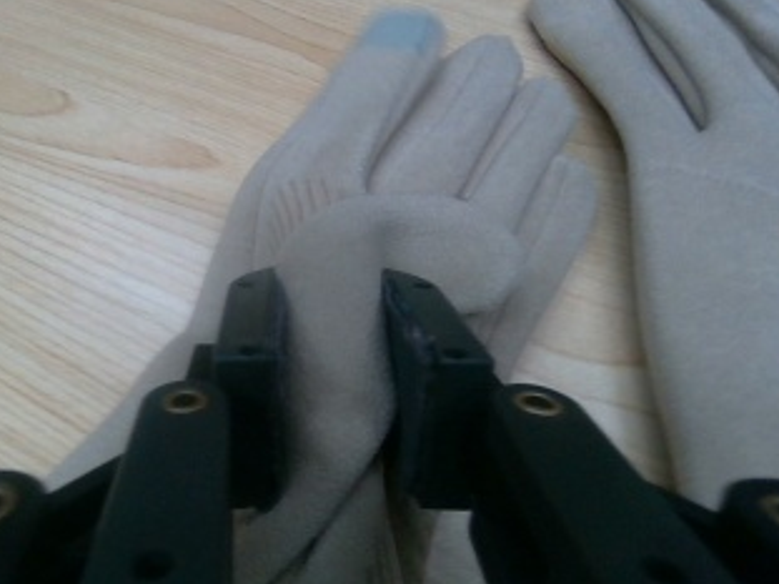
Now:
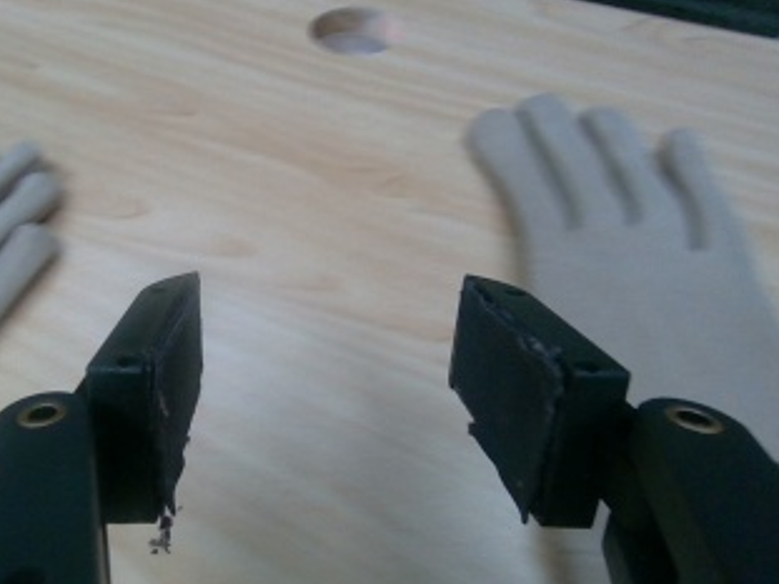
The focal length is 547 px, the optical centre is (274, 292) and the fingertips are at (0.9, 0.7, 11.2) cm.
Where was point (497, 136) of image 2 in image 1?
[570, 5]
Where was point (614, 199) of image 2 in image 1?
[771, 83]
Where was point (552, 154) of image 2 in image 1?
[662, 25]
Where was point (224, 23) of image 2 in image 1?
out of view
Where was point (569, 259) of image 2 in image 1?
[702, 170]
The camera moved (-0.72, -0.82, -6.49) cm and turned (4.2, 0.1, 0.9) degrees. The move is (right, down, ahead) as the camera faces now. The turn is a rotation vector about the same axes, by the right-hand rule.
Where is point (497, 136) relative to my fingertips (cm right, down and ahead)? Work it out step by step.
Same point in image 1: (570, 5)
Lens distortion: small
Without the rotation = (570, 5) rotated by (-4.2, -0.1, -0.9) degrees = (554, 50)
Disparity in y = 50 − 136 = -86 px
Pixels from centre = 50 − 292 = -242 px
Depth = (focal length × move down − pixels from centre × move ahead) / disparity = (547 × (-0.82) − (-242) × (-6.49)) / (-86) = (-448.54 − 1570.58) / (-86) = -2019.12 / (-86) = 23.5 cm
Right of the camera = (x − centre x) × depth / focal length = (497 − 274) × 23.5 / 547 = 9.6 cm
Down from the camera = (y − centre y) × depth / focal length = (136 − 292) × 23.5 / 547 = -6.7 cm
From the fingertips = (right, down, depth) − fingertips = (9.6, -6.7, 23.5) − (0.9, 0.7, 11.2) = (8.7, -7.4, 12.3) cm
Between the fingers? no
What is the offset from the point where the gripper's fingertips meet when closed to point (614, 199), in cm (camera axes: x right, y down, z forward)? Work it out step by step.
Same point in image 1: (771, 83)
Lens distortion: small
Without the rotation = (771, 83) rotated by (-4.2, -0.1, -0.9) degrees = (754, 121)
Disparity in x = 754 − 614 = 140 px
Pixels from centre = 754 − 274 = 480 px
Depth = (focal length × move right − pixels from centre × move ahead) / disparity = (547 × (-0.72) − 480 × (-6.49)) / 140 = (-393.84 − (-3115.2)) / 140 = 2721.36 / 140 = 19.4 cm
Right of the camera ≈ 12.2 cm
Down from the camera ≈ -3.4 cm
From the fingertips = (right, down, depth) − fingertips = (12.2, -3.4, 19.4) − (0.9, 0.7, 11.2) = (11.3, -4.1, 8.2) cm
Between the fingers? no
